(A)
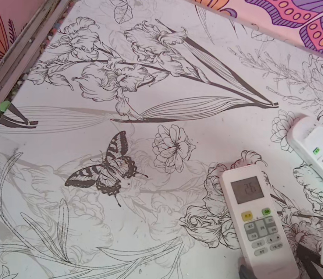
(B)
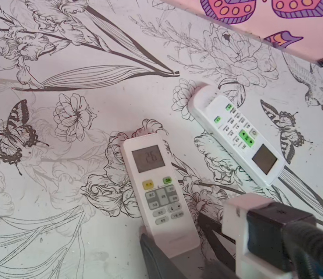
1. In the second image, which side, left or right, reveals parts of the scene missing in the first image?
right
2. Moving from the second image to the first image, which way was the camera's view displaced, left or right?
left
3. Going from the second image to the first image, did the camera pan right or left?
left
